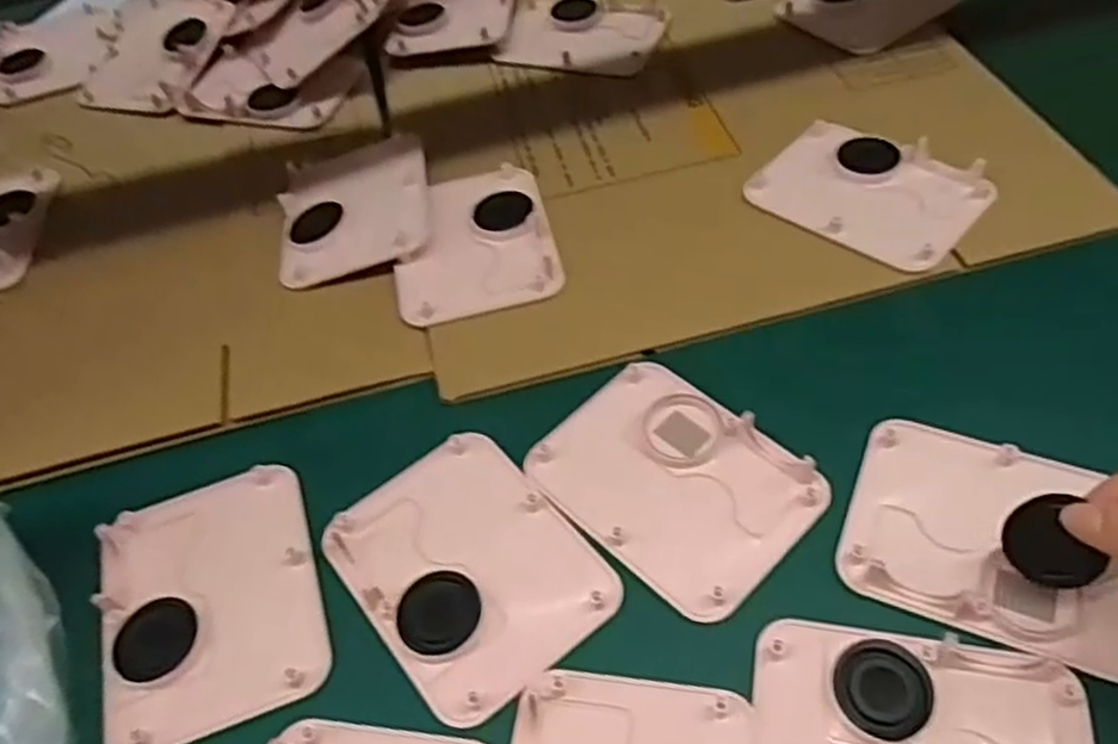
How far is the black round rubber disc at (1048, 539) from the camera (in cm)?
34.6
